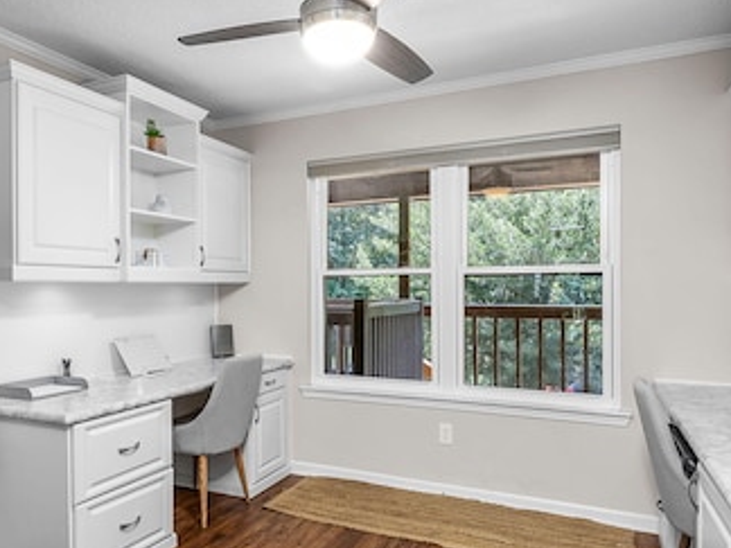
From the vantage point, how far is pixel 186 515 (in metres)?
3.32

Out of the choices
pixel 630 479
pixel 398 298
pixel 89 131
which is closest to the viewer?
pixel 89 131

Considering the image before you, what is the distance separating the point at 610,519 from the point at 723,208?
1.68 metres

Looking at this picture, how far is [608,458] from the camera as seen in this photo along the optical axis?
133 inches

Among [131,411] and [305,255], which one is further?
[305,255]

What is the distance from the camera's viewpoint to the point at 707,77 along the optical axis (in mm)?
3221

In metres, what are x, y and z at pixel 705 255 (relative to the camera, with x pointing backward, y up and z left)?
(-3.22, 0.08, -1.64)

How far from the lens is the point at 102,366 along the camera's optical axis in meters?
3.29

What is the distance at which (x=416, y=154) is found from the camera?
3793 millimetres

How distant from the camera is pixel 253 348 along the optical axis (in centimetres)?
422

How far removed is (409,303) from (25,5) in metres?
2.62

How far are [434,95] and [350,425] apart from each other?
211 cm

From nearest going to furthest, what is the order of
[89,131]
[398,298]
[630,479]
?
[89,131] → [630,479] → [398,298]

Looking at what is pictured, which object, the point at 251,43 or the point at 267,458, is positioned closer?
the point at 251,43

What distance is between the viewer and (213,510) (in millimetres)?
3411

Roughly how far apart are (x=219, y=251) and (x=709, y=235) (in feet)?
8.86

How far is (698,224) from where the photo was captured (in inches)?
127

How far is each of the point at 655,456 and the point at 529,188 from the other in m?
1.71

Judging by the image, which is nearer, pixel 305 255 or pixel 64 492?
pixel 64 492

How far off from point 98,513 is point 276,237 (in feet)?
7.19

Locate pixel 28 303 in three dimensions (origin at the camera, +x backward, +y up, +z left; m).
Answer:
(-2.85, -0.15, 1.68)

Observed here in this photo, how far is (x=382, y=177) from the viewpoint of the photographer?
13.2ft

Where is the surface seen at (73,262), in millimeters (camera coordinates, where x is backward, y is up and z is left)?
(-2684, 50, 1359)
